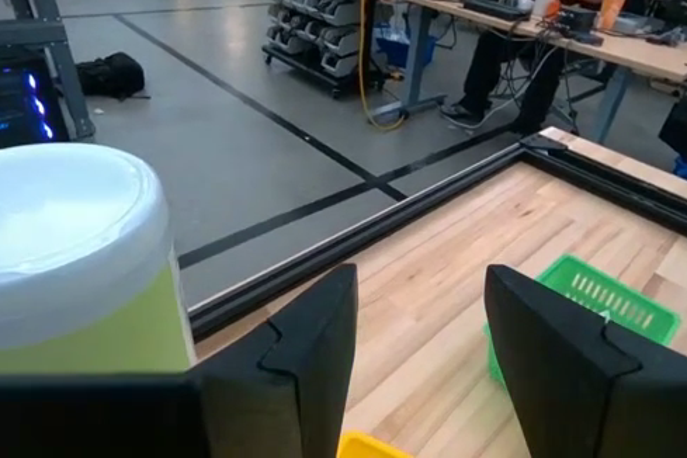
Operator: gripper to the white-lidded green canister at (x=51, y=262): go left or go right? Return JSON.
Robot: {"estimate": "left"}
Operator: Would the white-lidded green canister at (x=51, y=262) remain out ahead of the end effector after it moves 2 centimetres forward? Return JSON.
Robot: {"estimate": true}
